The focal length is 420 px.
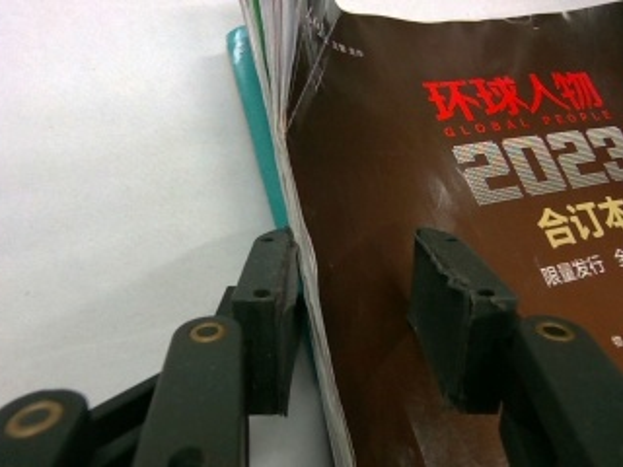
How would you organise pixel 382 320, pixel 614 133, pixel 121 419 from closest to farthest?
pixel 121 419
pixel 382 320
pixel 614 133

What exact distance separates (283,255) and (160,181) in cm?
5.4

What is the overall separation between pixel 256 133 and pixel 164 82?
0.041 metres

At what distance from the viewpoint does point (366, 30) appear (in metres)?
0.140

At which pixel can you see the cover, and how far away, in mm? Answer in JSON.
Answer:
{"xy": [532, 125], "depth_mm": 146}

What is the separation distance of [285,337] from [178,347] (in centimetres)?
1.9

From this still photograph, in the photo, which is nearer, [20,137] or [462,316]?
[462,316]

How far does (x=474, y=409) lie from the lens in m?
0.073

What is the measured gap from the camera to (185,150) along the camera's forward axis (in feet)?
0.410

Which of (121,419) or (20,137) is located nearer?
(121,419)

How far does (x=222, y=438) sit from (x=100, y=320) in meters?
0.066

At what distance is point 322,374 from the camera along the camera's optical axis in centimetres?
8.9

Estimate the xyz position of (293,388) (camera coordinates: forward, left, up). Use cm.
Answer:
(9.1, 0.4, -3.3)

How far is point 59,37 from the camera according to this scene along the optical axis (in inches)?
5.15

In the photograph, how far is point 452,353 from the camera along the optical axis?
0.242 feet

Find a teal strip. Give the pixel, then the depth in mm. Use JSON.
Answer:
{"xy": [254, 117], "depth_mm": 117}

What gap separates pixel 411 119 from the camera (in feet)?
0.421

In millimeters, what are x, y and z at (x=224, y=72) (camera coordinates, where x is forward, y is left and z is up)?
(137, 28, 52)

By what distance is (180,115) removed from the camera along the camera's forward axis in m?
0.130
